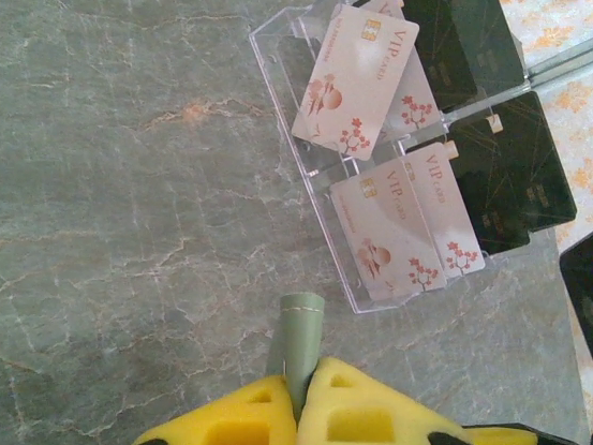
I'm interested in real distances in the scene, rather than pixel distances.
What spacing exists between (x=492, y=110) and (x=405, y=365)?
0.19 m

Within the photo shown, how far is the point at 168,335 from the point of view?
0.20 metres

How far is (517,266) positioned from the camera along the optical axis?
481 mm

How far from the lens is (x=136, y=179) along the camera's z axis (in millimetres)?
203

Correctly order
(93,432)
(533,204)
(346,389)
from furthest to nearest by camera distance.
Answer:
1. (533,204)
2. (93,432)
3. (346,389)

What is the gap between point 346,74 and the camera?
265mm

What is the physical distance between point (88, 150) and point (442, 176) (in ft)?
0.66

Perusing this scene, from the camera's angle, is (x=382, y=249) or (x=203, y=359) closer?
(x=203, y=359)

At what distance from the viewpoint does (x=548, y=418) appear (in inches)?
17.67

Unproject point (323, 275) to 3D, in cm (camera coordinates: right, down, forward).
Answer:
(1.7, 3.4, 27.2)

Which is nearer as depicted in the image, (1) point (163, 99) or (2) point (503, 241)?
(1) point (163, 99)

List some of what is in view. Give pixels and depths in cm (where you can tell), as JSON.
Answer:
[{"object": "clear plastic rack", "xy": [267, 49]}, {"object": "grey marbled bench", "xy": [85, 187], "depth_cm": 18.6}, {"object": "credit cards", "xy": [355, 79], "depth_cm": 26.3}]

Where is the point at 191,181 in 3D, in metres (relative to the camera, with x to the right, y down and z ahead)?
(-0.056, -0.021, 0.223)

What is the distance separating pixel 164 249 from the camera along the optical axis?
0.20m

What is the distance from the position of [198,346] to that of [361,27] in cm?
20.9

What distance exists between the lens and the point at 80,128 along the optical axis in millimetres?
191

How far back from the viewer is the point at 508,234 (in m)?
0.27

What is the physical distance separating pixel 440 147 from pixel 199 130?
0.15 metres
